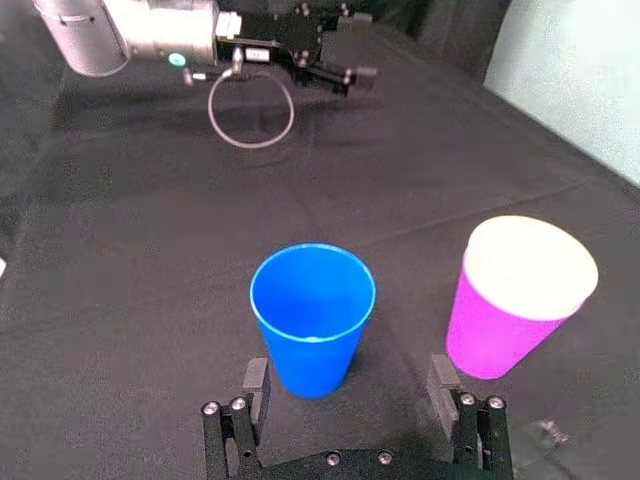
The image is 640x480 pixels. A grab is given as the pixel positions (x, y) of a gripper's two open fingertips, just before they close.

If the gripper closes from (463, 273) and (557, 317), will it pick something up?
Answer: No

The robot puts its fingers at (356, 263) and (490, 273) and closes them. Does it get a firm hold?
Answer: No

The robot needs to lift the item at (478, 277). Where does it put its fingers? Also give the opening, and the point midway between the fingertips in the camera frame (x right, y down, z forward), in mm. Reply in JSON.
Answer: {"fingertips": [[441, 260], [586, 335]], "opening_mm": 86, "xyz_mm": [107, 28, 228]}

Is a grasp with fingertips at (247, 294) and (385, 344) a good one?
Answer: Yes

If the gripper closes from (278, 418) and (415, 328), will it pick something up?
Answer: No

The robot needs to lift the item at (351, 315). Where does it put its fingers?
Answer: [[236, 320], [388, 321]]

